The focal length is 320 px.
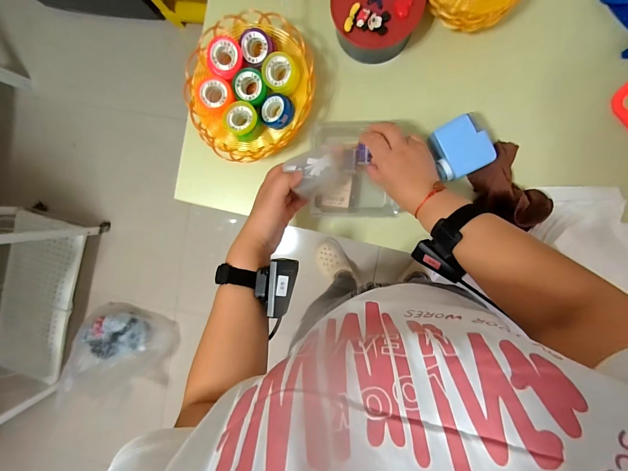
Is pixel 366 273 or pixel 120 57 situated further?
pixel 120 57

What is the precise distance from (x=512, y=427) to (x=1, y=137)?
1.99 m

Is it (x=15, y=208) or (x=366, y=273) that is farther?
(x=15, y=208)

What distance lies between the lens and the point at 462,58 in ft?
1.56

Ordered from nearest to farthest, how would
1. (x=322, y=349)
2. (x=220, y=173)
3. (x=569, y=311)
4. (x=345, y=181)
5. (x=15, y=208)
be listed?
(x=322, y=349), (x=569, y=311), (x=345, y=181), (x=220, y=173), (x=15, y=208)

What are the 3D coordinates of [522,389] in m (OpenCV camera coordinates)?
(0.112, 0.083, 0.173)

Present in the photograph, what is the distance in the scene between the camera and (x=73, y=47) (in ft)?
4.86

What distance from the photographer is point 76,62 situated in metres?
1.51

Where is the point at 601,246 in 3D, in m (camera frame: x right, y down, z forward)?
(0.420, 0.016, 0.468)

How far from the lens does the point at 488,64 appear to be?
0.48 metres

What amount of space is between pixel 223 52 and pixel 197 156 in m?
0.18

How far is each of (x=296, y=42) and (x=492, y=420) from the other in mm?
496

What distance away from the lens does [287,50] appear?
47.9 centimetres

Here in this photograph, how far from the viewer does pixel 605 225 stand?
465mm

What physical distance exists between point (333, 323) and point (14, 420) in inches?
104.99

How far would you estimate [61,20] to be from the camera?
142.8 centimetres

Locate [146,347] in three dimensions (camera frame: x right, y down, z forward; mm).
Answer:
(-716, 477, 1370)

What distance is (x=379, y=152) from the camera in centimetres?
42.6

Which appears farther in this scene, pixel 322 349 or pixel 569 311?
pixel 569 311

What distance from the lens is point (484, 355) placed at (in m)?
0.20

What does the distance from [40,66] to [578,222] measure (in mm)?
2052

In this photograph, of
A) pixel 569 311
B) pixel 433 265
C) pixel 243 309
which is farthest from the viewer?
pixel 433 265

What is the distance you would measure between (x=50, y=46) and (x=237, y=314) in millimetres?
1812
